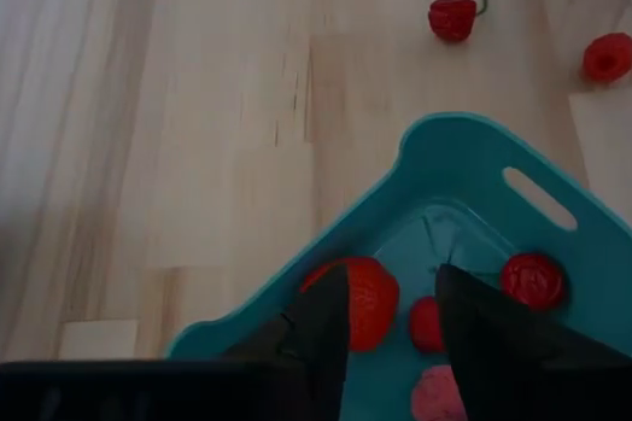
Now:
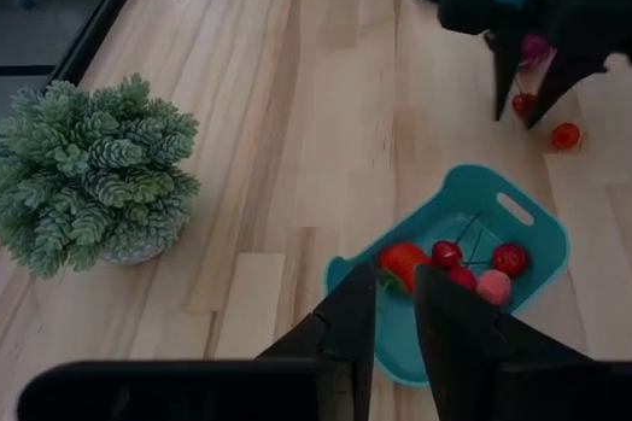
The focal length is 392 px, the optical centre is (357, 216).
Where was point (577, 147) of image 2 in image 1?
[628, 77]
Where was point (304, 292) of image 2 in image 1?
hidden
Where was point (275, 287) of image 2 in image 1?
hidden
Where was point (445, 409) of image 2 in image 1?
on the gripper
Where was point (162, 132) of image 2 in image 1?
out of view
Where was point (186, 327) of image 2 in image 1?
out of view
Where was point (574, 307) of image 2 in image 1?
out of view
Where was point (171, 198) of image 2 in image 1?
out of view
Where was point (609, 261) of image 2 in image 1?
out of view
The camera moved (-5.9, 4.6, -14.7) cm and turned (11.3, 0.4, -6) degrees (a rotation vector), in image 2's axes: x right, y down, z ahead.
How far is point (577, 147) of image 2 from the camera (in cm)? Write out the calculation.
In image 1: (628, 77)
Lens distortion: small
Without the rotation = (628, 77) rotated by (-11.3, -0.4, 6) degrees = (621, 187)
Shift in x = 621 - 577 = 44 px
Pixels from centre = 621 - 357 = 264 px
Depth = (focal length * move right - pixels from centre * move ahead) / shift = (392 * (-5.9) - 264 * (-14.7)) / 44 = (-2312.8 - (-3880.8)) / 44 = 1568 / 44 = 35.6 cm
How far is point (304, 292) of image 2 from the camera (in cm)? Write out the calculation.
In image 1: hidden, so can't triangulate
Depth by eye: about 31.3 cm
